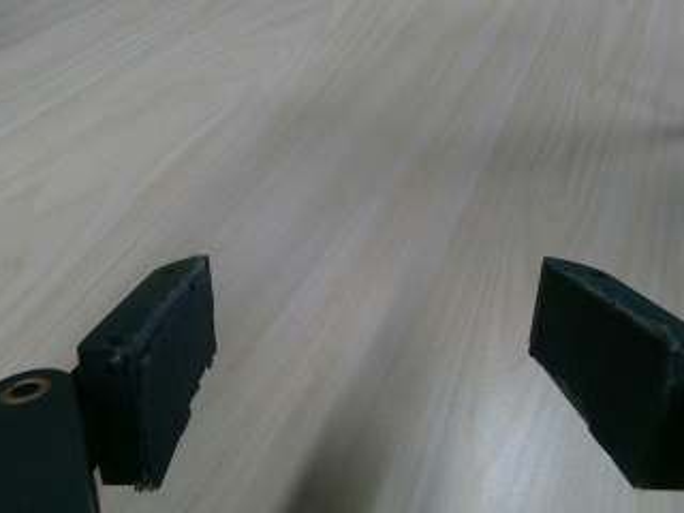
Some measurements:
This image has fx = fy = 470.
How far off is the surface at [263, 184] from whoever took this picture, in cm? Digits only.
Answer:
19.8
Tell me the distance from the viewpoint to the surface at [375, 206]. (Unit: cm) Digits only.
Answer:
20.0
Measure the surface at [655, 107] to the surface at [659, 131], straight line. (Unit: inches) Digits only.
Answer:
0.9
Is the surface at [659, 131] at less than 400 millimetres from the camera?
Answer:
yes
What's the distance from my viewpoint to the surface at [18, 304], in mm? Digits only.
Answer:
151
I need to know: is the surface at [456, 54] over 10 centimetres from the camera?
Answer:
yes
